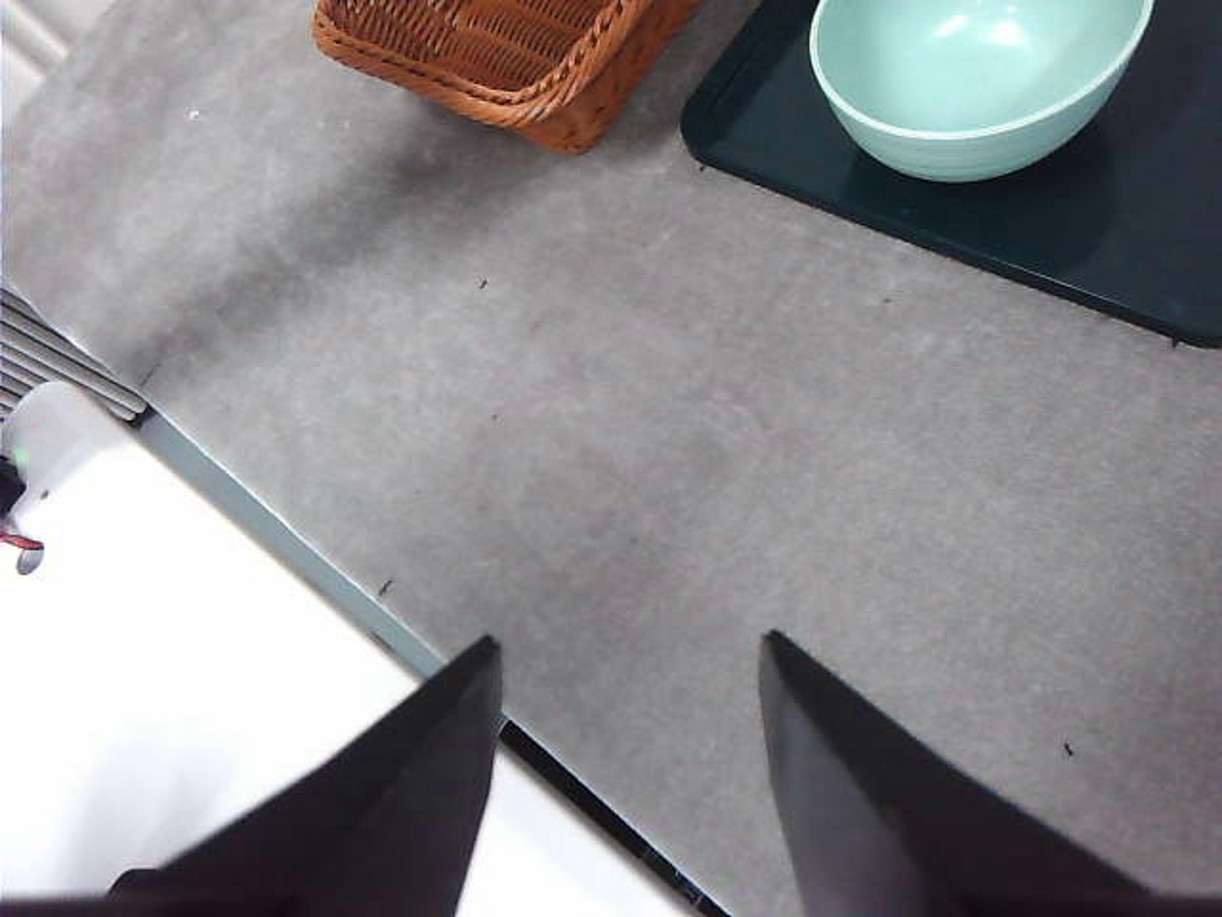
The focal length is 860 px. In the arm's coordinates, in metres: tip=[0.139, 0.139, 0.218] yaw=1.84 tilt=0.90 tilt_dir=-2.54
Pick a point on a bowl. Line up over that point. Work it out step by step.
Bowl: at (978, 79)
Spot straight below the gripper: (850, 795)
Error right in the image ~ 0.087 m
Error up in the image ~ 0.284 m
Image right, in the arm's axes = (cos(yaw), sin(yaw)) = (cos(1.84), sin(1.84)) = (-0.266, 0.964)
Image up, in the arm's axes = (-sin(yaw), cos(yaw)) = (-0.964, -0.266)
Move = error right * image right + error up * image up = 0.087 * (-0.266, 0.964) + 0.284 * (-0.964, -0.266) = (-0.297, 0.008) m
Target = tip + move = (0.139, 0.139) + (-0.297, 0.008) = (-0.158, 0.147) m
Length of the move = sqrt((-0.297)**2 + 0.008**2) = 0.297 m
Lined up before moving (within 0.02 m)? 0.297 >= 0.02, so no
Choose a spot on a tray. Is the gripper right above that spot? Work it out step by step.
Tray: at (1146, 213)
Spot straight below the gripper: (850, 795)
Error right in the image ~ 0.133 m
Error up in the image ~ 0.202 m
Image right, in the arm's axes = (cos(yaw), sin(yaw)) = (cos(1.84), sin(1.84)) = (-0.266, 0.964)
Image up, in the arm's axes = (-sin(yaw), cos(yaw)) = (-0.964, -0.266)
Move = error right * image right + error up * image up = 0.133 * (-0.266, 0.964) + 0.202 * (-0.964, -0.266) = (-0.230, 0.074) m
Target = tip + move = (0.139, 0.139) + (-0.230, 0.074) = (-0.091, 0.213) m
Length of the move = sqrt((-0.230)**2 + 0.074**2) = 0.242 m
Lined up (within 0.02 m)? 0.242 >= 0.02, so no
